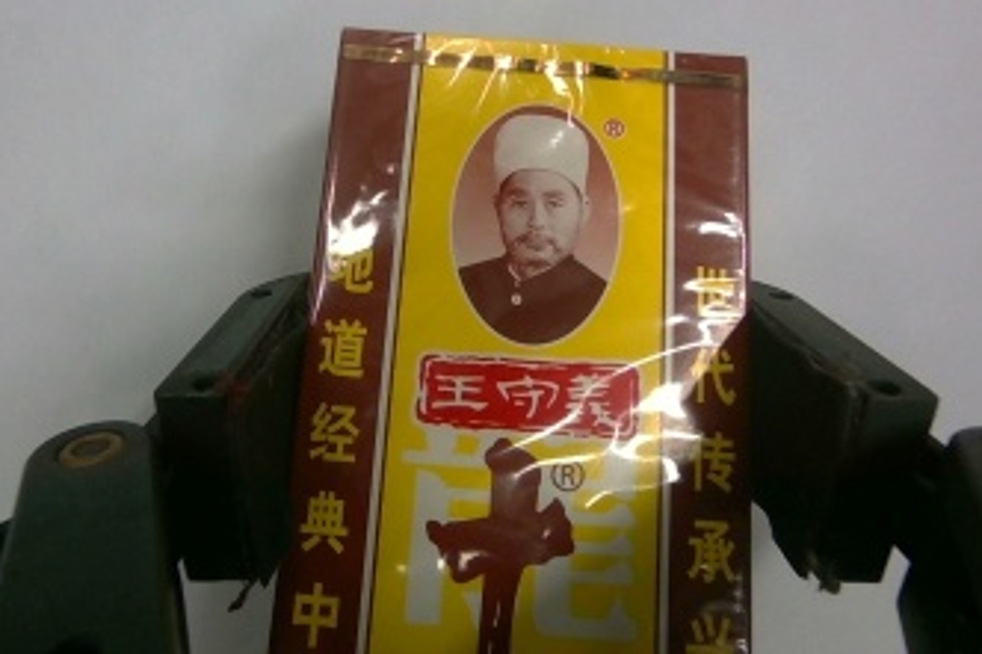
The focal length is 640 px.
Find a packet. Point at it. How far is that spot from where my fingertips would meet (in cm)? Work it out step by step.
Where the fingertips would meet: at (510, 336), depth ≈ 11.2 cm
Packet: at (519, 480), depth ≈ 7.2 cm
Forward = object depth - fingertip depth = 7.2 - 11.2 = -4.0 cm
Right of the fingertips ≈ -0.3 cm
Down from the fingertips ≈ 1.4 cm
Total distance = sqrt(forward^2 + right^2 + down^2) = sqrt((-4.0)^2 + (-0.3)^2 + 1.4^2) = 4.2 cm
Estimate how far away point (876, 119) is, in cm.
11.7
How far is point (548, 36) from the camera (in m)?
0.122
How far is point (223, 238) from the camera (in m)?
0.112
